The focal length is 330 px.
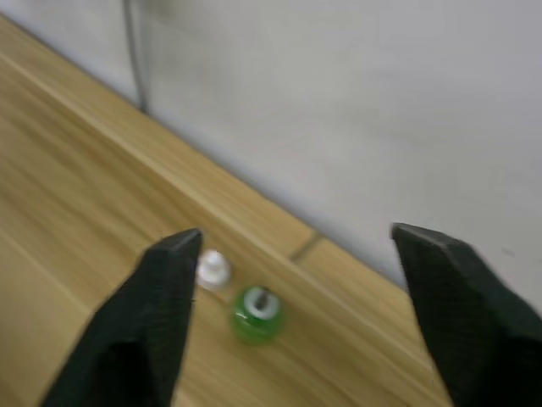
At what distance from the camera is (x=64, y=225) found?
304mm

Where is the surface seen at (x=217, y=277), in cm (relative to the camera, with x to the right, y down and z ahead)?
(-4.7, 6.8, 29.0)

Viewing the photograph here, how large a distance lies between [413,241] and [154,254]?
0.068 m

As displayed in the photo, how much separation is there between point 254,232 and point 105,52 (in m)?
0.287

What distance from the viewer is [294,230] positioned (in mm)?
354

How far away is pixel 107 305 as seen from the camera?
65 mm

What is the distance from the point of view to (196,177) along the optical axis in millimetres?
368

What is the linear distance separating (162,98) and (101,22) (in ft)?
0.336

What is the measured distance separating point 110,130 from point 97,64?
4.35 inches

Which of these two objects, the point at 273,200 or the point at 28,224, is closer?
the point at 28,224

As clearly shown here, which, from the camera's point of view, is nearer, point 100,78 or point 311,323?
point 311,323

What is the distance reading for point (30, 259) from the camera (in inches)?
11.03

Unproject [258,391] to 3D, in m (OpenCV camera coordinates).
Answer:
(-0.009, 0.150, 0.258)

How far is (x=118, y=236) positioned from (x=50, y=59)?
29.0 cm

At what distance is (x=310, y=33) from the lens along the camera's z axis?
232 millimetres

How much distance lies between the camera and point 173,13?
29.3 cm

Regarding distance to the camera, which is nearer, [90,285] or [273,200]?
[90,285]

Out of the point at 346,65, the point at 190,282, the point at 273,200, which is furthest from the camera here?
the point at 273,200

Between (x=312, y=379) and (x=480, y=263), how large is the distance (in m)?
0.240

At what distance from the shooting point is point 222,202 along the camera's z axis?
356 millimetres

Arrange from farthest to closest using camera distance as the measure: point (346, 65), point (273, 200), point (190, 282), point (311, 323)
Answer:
point (273, 200) → point (311, 323) → point (346, 65) → point (190, 282)

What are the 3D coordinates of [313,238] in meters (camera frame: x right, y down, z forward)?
(0.046, 0.041, 0.355)

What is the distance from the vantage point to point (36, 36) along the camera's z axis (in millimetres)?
475
